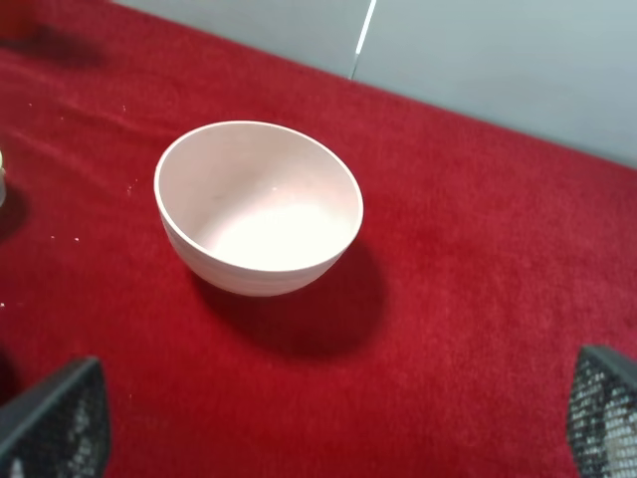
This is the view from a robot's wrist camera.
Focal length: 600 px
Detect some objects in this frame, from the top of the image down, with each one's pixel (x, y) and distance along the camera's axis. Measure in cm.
1. white bowl: [252, 208]; 49.7 cm
2. red object: [445, 343]; 46.7 cm

